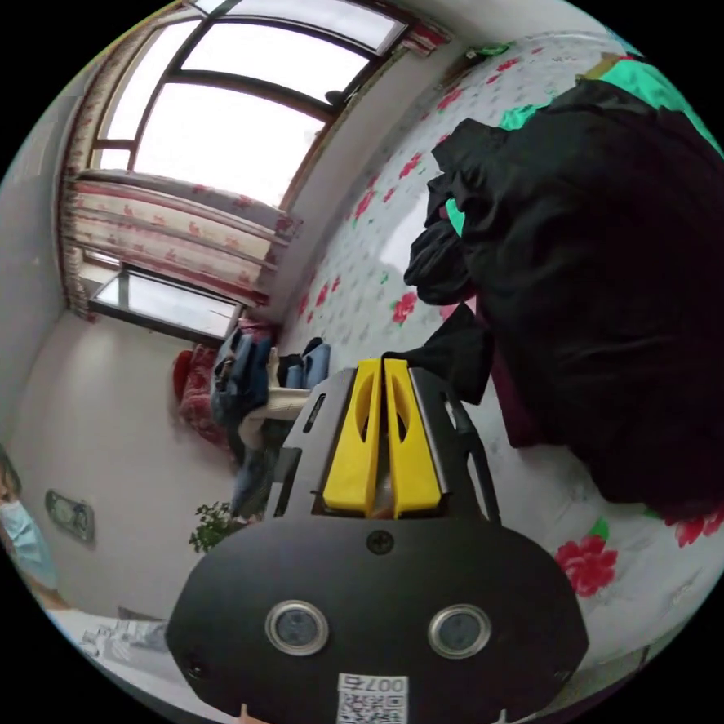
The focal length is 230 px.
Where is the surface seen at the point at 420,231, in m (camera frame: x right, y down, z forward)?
(0.176, -0.398, 0.616)

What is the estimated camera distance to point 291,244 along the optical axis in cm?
174.1

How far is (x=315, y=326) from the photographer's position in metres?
1.282

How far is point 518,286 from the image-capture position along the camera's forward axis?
23.5 centimetres

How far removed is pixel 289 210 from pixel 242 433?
64.92 inches

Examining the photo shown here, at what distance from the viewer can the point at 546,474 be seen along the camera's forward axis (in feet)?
0.683

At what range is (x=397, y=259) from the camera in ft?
2.249

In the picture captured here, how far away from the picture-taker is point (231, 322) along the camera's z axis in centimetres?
209.8

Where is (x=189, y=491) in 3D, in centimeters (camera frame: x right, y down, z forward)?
(-148.2, 109.1, 143.1)

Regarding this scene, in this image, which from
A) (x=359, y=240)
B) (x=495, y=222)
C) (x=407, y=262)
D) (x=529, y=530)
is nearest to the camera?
(x=529, y=530)

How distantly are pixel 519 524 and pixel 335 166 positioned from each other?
2.063 metres

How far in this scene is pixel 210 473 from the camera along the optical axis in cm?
166.2

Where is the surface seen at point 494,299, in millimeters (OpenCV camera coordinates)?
(181, -86, 275)

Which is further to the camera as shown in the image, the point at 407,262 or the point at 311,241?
the point at 311,241

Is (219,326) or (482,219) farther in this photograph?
(219,326)

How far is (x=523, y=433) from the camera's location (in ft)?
0.783

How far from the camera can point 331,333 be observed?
1.009m

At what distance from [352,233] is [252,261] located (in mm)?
1037

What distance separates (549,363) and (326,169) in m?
1.907

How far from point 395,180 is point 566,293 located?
1.121 metres

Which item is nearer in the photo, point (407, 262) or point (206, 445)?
point (407, 262)

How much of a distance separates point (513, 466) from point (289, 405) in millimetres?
660

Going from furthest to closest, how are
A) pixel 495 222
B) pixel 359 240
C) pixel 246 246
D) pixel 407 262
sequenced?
1. pixel 246 246
2. pixel 359 240
3. pixel 407 262
4. pixel 495 222
